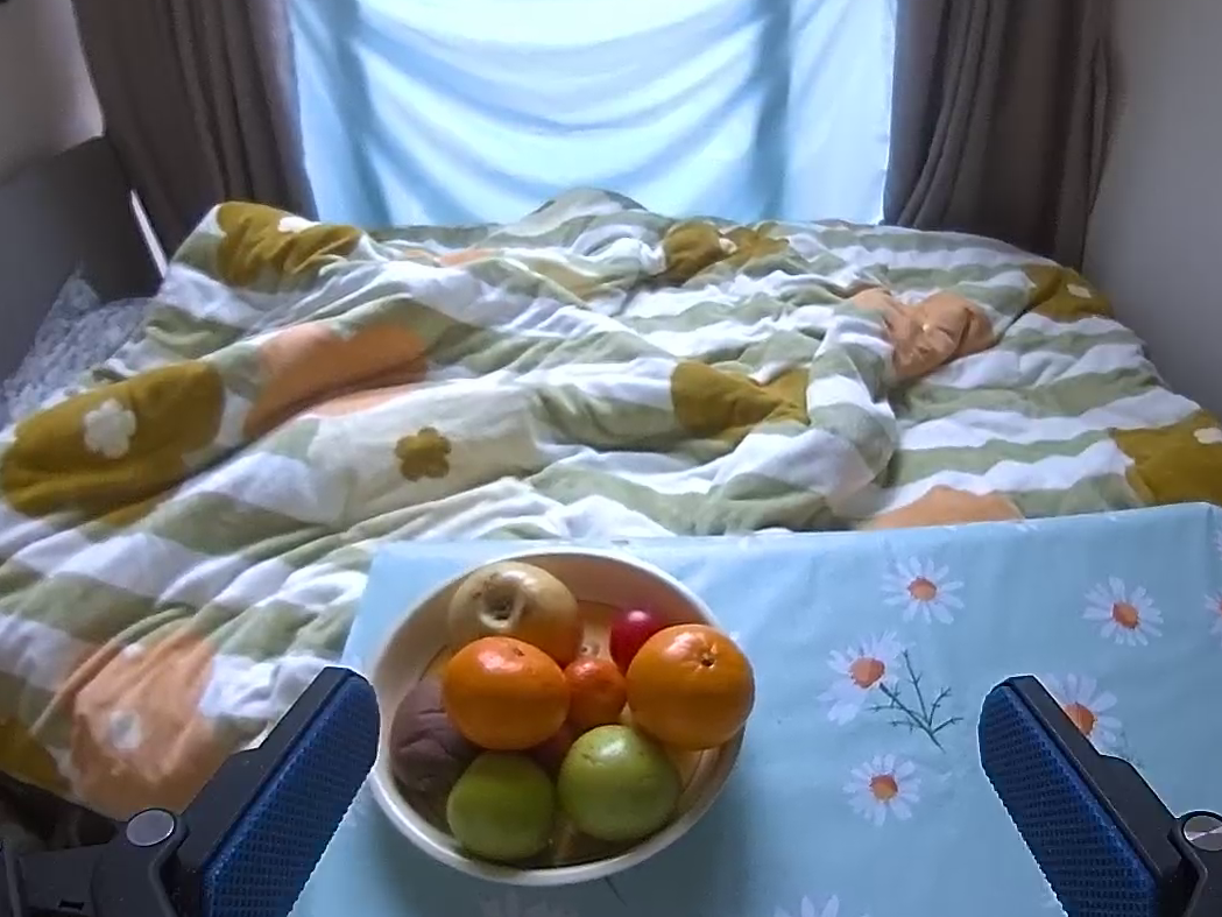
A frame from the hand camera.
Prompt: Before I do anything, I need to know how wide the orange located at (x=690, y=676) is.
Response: 57 millimetres

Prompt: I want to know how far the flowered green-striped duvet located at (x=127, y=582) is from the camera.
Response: 618 millimetres

